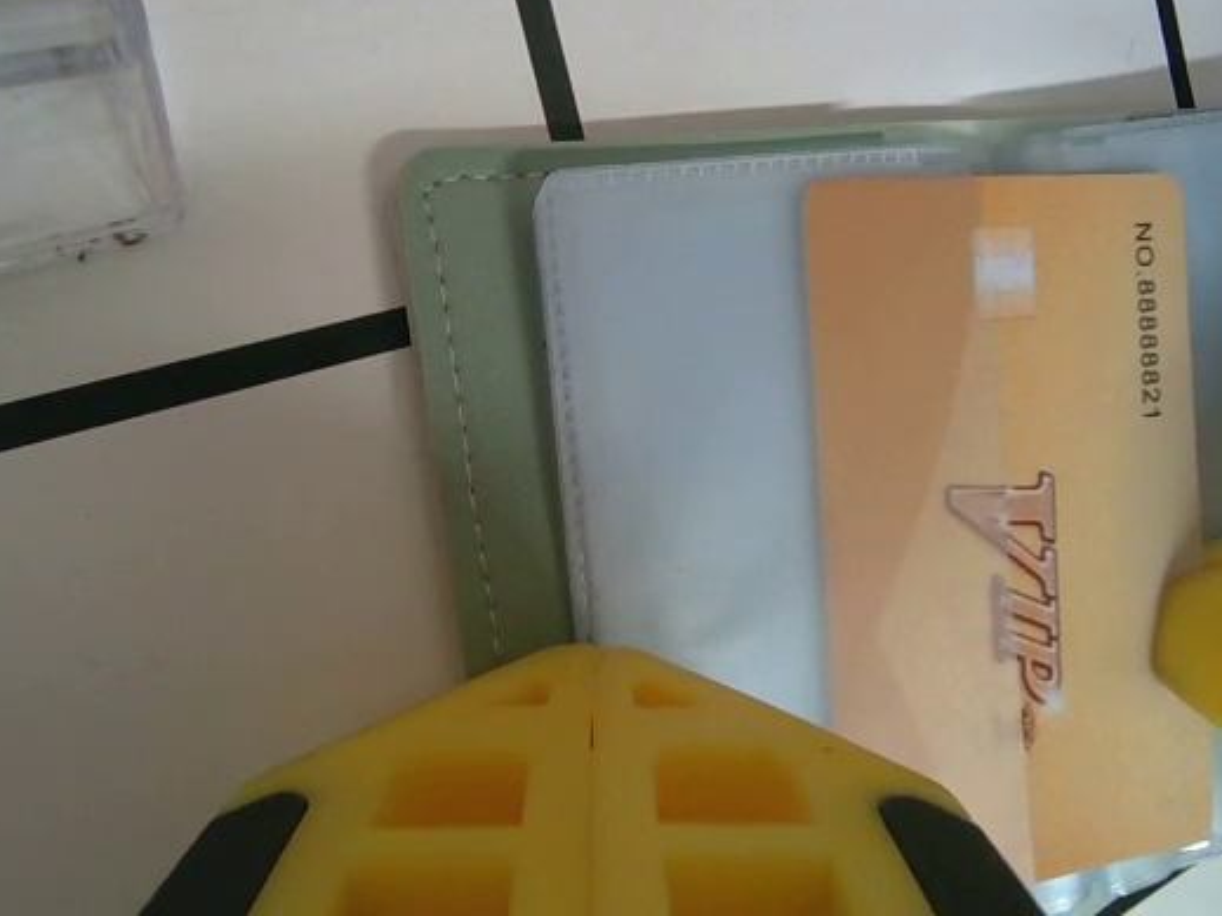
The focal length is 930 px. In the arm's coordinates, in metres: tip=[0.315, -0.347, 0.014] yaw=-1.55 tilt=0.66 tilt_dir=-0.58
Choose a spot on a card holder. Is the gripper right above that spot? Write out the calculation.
Card holder: pixel (455, 469)
Spot straight below the gripper: (574, 682)
Error right in the image ≈ -0.014 m
Error up in the image ≈ 0.022 m
Image right, in the arm's axes = (cos(yaw), sin(yaw)) = (cos(-1.55), sin(-1.55)) = (0.021, -1.000)
Image up, in the arm's axes = (-sin(yaw), cos(yaw)) = (1.000, 0.021)
Move = error right × image right + error up × image up = -0.014 × (0.021, -1.000) + 0.022 × (1.000, 0.021) = (0.022, 0.014) m
Target = tip + move = (0.315, -0.347) + (0.022, 0.014) = (0.337, -0.333) m
Distance to move = √(0.022² + 0.014²) = 0.026 m
Lined up (within 0.02 m)? 0.026 ≥ 0.02, so no
